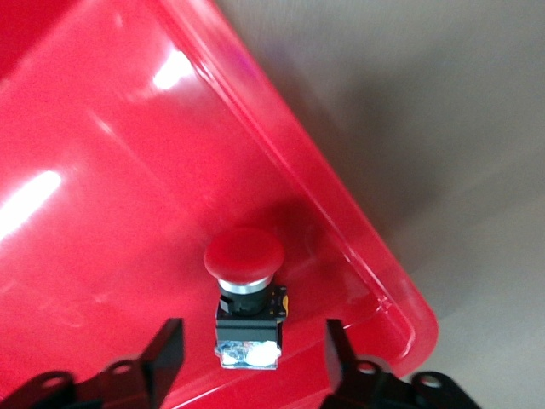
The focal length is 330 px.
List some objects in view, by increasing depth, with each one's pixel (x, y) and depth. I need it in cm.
red plastic tray: [134, 135], 15.7 cm
red emergency stop button: [238, 256], 15.9 cm

